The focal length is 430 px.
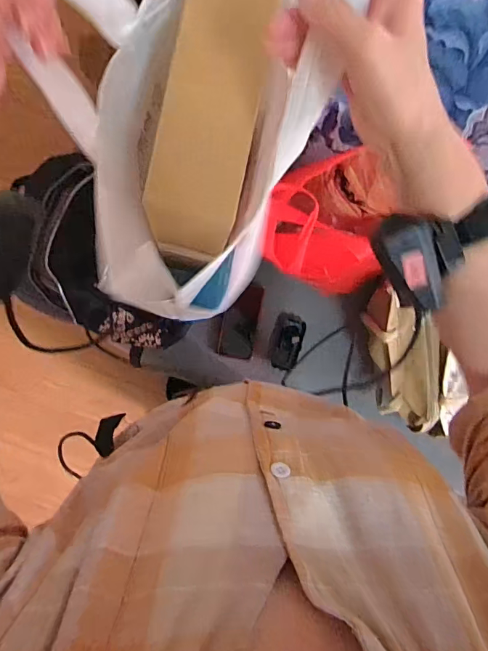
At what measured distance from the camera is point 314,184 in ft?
2.412

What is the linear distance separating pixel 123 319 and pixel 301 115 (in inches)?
23.58

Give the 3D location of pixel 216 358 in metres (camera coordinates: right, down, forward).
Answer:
(-0.060, 0.071, 0.922)

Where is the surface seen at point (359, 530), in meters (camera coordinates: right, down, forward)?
(0.065, 0.116, 0.243)

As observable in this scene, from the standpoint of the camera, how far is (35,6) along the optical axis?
237mm

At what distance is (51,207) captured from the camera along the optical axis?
758 millimetres

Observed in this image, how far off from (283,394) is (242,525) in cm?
19.3

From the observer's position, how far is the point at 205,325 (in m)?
0.910

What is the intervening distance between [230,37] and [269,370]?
63.9 cm

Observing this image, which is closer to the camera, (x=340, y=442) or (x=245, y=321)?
(x=340, y=442)

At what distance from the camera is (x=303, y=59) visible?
0.301m

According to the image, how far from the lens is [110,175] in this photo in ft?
1.381

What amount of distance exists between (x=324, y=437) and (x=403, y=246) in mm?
143

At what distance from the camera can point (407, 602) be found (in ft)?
0.704

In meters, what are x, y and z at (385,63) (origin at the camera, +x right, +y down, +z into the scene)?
(0.084, -0.156, 0.255)

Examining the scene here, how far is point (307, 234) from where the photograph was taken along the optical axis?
54.8 centimetres

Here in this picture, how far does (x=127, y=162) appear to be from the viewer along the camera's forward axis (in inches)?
17.17

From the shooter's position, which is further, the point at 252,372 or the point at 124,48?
the point at 252,372

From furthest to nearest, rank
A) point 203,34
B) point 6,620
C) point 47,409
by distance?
1. point 47,409
2. point 203,34
3. point 6,620

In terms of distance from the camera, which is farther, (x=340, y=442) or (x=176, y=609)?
(x=340, y=442)

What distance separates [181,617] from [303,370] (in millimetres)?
735

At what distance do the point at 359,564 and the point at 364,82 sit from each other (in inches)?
11.15

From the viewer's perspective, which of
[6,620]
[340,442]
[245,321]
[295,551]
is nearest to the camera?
[6,620]
